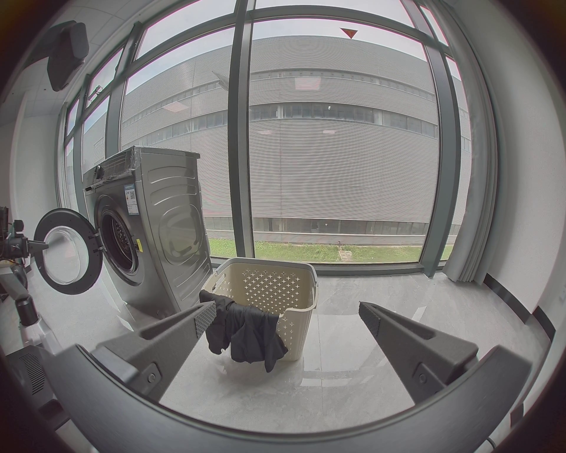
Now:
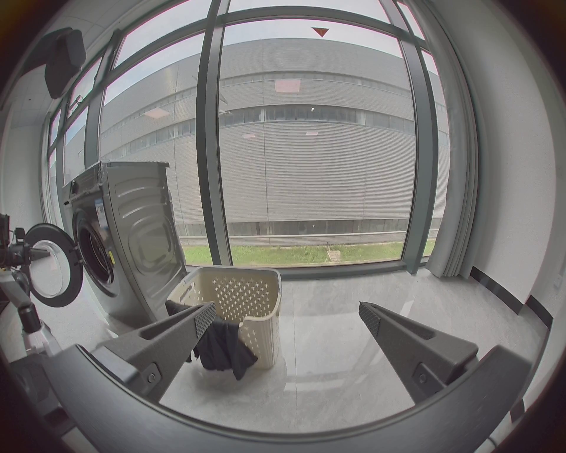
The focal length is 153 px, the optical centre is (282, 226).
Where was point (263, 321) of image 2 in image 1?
[304, 312]
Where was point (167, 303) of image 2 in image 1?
[201, 292]
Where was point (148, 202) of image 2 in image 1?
[177, 192]
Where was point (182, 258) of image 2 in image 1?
[208, 250]
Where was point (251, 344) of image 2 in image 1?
[285, 336]
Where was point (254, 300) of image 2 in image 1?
[283, 294]
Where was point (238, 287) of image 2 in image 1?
[268, 280]
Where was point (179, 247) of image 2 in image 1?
[206, 239]
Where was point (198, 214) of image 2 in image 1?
[224, 207]
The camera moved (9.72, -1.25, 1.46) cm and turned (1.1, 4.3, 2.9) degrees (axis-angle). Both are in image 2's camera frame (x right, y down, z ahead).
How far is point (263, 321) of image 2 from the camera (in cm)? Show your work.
In image 1: (304, 312)
Lens distortion: too large to triangulate
Depth: about 37.5 cm
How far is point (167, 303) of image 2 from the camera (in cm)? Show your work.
In image 1: (201, 292)
Lens distortion: too large to triangulate
Depth: about 38.8 cm
